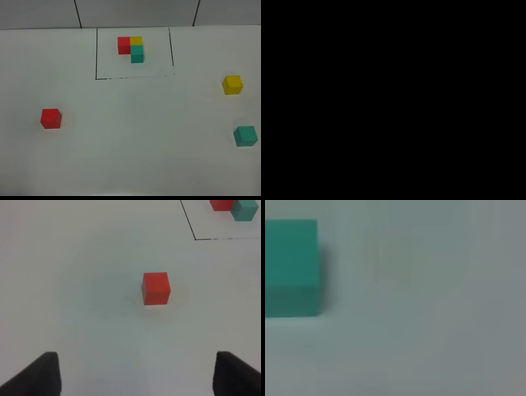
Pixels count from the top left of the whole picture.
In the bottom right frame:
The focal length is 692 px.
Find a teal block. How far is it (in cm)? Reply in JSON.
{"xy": [281, 266], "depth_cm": 35.8}
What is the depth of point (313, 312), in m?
0.374
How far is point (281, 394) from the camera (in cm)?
35.4
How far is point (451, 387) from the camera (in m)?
0.357
